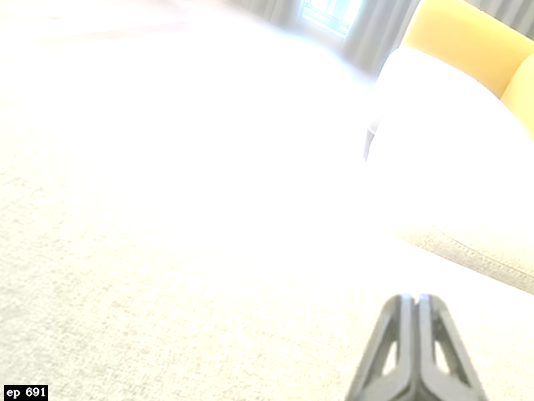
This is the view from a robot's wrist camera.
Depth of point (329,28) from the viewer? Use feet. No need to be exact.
About 12 feet
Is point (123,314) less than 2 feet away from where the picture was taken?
Yes
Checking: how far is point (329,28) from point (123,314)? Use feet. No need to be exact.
About 12 feet
